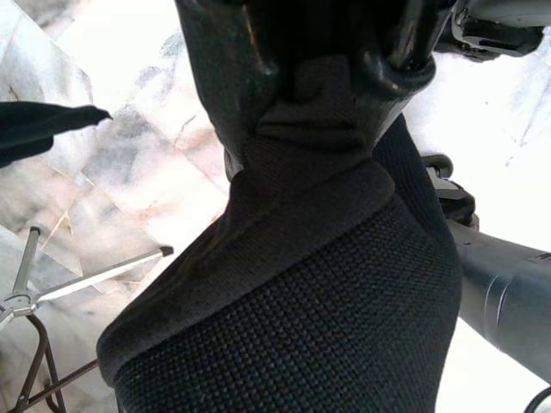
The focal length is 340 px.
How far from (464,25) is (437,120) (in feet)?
1.137

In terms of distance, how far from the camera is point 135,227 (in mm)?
952

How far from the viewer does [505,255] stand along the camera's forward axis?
276mm

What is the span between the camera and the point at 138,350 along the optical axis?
6.4 cm

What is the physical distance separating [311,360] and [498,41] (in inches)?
17.56

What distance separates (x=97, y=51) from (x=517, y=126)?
3.072 ft

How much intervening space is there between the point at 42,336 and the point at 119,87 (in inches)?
29.07

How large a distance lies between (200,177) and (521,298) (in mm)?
737

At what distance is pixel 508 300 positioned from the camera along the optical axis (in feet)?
0.823

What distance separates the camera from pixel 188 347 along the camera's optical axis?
61 millimetres

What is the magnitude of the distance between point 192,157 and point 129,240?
0.324 metres

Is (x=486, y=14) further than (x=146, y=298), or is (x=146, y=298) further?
(x=486, y=14)

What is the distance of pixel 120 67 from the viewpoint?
0.802 meters

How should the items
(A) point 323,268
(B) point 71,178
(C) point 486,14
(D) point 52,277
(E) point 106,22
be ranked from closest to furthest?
(A) point 323,268 < (C) point 486,14 < (E) point 106,22 < (B) point 71,178 < (D) point 52,277

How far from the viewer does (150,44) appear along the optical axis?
0.771 m

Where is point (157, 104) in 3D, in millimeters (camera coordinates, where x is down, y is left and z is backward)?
(-256, 280, -816)

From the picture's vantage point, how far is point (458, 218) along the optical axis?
0.405m

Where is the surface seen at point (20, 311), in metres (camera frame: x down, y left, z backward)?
(0.218, 0.562, -0.752)

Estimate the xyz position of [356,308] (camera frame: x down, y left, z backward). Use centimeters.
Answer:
(1.7, -1.4, -6.0)

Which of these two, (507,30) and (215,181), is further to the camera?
(215,181)

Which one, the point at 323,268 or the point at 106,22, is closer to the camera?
the point at 323,268

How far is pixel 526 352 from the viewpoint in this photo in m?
0.238

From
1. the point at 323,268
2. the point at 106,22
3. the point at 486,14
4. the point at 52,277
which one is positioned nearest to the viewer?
the point at 323,268
